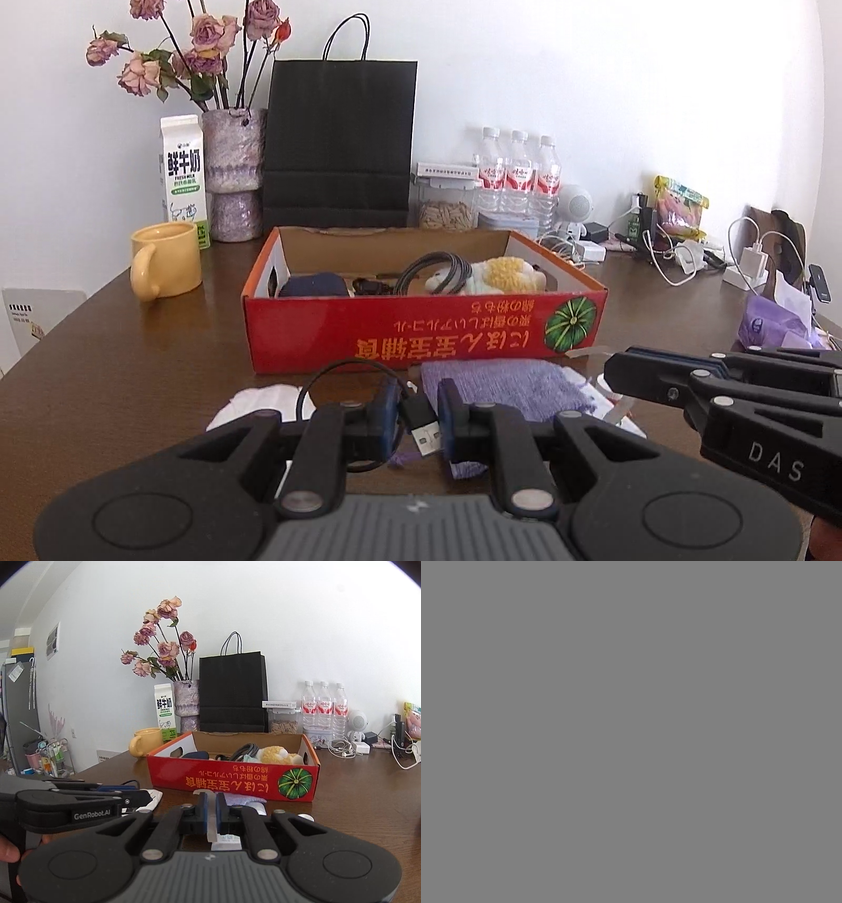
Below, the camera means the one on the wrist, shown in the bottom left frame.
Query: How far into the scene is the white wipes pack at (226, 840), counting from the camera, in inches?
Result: 7.6 inches
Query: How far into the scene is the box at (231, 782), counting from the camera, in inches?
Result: 13.4 inches
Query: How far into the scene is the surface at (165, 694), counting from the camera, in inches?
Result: 29.4 inches
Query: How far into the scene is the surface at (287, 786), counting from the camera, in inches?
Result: 12.2 inches
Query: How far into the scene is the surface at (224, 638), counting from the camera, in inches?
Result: 28.9 inches
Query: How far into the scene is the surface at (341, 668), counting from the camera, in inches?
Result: 22.9 inches
